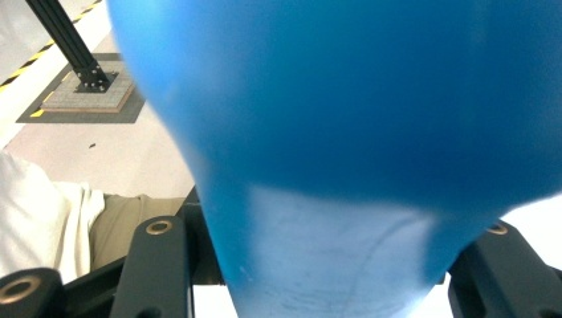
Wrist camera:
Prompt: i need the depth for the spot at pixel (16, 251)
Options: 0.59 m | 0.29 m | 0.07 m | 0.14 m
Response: 0.29 m

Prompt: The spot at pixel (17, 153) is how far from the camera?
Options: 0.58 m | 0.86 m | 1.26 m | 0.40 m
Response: 1.26 m

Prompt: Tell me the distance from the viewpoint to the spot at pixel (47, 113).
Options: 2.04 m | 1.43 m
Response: 1.43 m

